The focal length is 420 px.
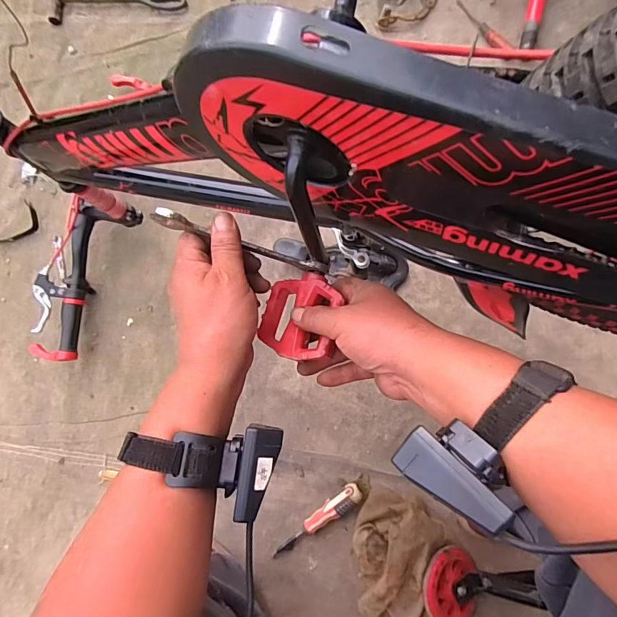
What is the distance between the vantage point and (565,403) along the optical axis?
0.218 metres

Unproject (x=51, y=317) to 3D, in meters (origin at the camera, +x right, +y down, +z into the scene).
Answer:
(-0.467, 0.018, 0.773)

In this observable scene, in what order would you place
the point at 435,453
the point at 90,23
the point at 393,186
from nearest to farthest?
the point at 435,453
the point at 393,186
the point at 90,23

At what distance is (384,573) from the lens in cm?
58.9

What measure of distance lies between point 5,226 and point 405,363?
2.943 ft

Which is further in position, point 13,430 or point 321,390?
point 13,430

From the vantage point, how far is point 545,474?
0.693 feet

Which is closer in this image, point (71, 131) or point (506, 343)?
point (71, 131)

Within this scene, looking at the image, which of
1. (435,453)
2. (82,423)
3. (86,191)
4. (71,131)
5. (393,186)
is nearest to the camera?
(435,453)

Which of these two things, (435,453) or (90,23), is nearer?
(435,453)

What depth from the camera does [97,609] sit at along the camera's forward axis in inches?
9.04

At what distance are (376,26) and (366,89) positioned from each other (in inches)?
28.63

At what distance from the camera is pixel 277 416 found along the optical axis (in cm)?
73.7

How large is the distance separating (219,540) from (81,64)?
37.32 inches

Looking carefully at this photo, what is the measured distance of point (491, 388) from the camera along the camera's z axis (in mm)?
241

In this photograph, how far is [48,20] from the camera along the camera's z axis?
88.5cm

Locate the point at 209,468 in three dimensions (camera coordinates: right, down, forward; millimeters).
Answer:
(-69, 113, 288)

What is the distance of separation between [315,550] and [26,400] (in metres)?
0.614

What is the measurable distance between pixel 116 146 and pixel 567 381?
1.447 feet

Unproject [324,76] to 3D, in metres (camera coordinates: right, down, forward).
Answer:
(0.008, -0.107, 0.199)

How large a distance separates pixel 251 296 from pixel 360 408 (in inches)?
17.32

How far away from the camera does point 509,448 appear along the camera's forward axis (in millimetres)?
228

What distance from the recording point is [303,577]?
679mm
